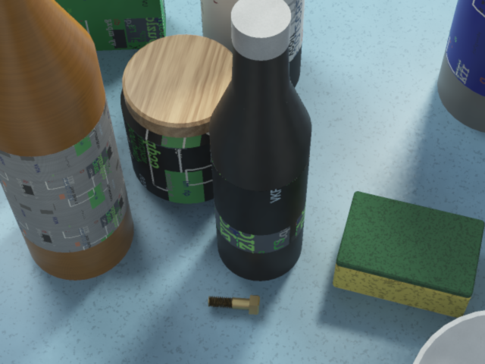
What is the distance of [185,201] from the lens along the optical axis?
665mm

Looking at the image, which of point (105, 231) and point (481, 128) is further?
point (481, 128)

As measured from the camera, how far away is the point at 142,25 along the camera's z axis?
28.84 inches

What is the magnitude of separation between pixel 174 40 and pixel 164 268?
158 mm

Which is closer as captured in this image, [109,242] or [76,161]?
[76,161]

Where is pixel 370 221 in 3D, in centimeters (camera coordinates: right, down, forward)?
(8.6, 2.6, 62.2)

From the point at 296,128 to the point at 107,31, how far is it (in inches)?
10.71

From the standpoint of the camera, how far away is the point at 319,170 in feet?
2.26

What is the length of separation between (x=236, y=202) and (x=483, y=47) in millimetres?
215

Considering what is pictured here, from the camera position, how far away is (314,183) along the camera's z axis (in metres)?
0.68

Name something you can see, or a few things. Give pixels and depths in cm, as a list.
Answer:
- bottle [260, 148]: 51.6 cm
- bolt [236, 303]: 62.0 cm

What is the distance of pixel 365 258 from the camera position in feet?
1.99

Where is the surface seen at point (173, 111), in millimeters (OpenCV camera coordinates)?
(-44, -45, 602)

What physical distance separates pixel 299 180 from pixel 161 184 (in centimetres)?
13.6

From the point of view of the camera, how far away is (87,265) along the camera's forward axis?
0.63m

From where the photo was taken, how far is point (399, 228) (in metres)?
0.62

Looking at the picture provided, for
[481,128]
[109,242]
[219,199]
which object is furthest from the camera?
[481,128]

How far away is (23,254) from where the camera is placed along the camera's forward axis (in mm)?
654
